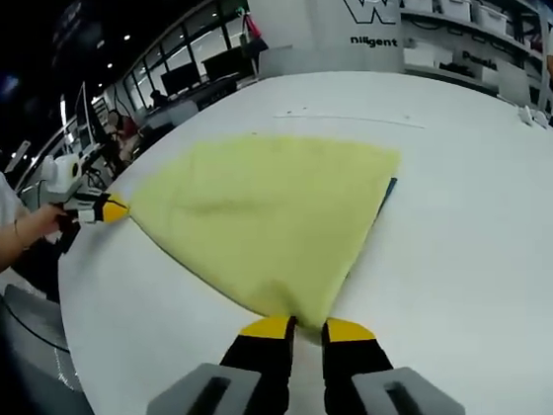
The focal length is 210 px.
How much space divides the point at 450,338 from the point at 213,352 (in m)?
0.158

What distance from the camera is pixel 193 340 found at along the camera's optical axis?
0.124 meters

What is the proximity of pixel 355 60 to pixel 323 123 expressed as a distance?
78.1 centimetres

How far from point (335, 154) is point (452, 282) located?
177 mm

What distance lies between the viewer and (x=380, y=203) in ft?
0.517

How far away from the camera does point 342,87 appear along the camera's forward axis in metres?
0.507

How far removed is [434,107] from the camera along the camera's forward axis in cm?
31.6

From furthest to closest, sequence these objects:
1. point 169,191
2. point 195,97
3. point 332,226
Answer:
1. point 195,97
2. point 169,191
3. point 332,226

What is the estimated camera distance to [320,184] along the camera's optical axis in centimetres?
19.3

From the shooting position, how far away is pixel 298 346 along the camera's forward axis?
106 mm

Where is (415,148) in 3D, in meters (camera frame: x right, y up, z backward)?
(0.176, 0.080, -0.218)

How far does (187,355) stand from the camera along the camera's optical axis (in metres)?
0.115

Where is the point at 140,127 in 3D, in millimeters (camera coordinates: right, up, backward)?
(-2254, 1318, -2705)

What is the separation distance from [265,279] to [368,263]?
7.4 centimetres

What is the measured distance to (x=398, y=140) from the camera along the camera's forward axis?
0.239m

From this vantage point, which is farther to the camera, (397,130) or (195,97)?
(195,97)

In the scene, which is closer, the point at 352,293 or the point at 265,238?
the point at 352,293

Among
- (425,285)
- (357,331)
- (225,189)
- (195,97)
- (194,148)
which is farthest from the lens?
(195,97)

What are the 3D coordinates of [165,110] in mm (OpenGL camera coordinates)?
(-1350, 1163, -2036)

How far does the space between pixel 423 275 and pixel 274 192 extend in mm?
151

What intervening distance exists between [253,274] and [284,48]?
2.341m

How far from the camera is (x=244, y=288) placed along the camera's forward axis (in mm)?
141
